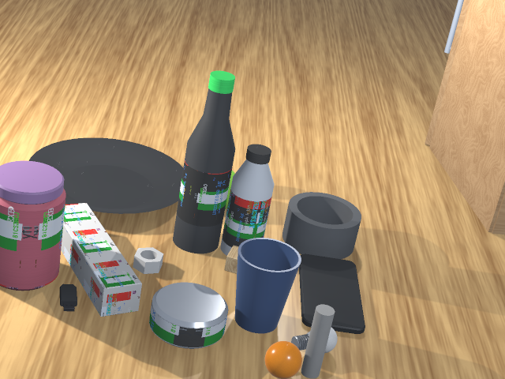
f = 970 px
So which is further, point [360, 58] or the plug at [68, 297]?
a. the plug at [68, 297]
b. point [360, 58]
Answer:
b.
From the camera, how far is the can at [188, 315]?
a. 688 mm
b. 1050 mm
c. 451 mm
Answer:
b.
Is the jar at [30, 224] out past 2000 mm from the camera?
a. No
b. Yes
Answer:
a.
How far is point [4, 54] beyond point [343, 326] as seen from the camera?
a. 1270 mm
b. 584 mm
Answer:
b.
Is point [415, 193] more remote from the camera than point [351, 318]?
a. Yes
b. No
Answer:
a.
